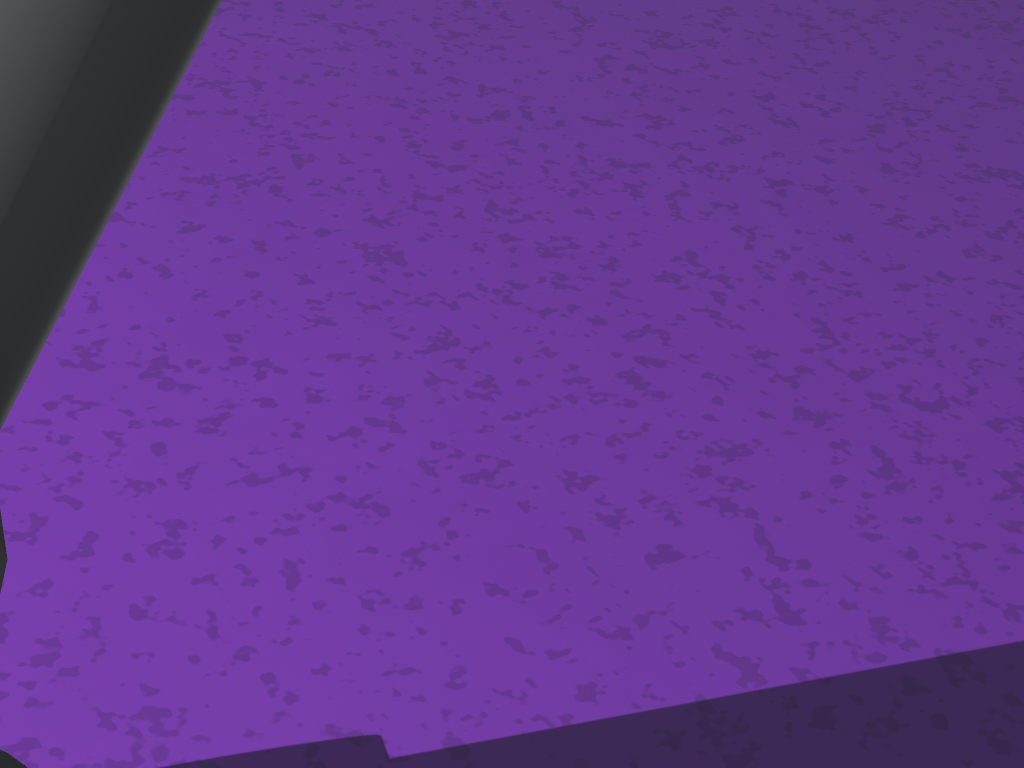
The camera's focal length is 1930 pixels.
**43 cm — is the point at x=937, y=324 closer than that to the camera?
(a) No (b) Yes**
a

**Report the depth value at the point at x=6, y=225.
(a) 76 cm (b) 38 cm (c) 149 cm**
b

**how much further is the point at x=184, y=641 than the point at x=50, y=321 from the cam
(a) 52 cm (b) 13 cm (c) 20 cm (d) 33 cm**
c

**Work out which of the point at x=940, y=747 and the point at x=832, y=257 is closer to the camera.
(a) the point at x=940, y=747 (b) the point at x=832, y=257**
a

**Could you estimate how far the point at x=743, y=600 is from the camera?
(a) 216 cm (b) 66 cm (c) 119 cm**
b

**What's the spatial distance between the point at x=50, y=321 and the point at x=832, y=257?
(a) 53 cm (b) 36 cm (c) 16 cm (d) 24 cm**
a

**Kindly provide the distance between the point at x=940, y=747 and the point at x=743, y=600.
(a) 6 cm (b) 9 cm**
b

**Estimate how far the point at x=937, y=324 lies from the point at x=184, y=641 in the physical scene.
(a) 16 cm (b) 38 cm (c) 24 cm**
b

